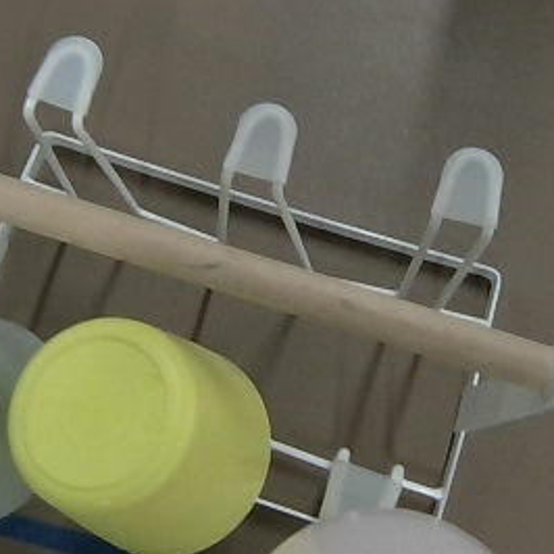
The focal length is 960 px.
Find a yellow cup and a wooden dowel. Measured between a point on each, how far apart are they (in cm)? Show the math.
Yellow cup: pixel (136, 427), depth ≈ 27.6 cm
Wooden dowel: pixel (461, 344), depth ≈ 27.2 cm
Offset across the image ≈ 9.6 cm
Depth offset = 27.6 - 27.2 = 0.4 cm
Total distance = √(offset across the image² + depth offset²) = √(9.6² + 0.4²) = 9.6 cm
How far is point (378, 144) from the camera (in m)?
0.477
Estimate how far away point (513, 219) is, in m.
0.467
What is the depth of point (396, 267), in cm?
45.7
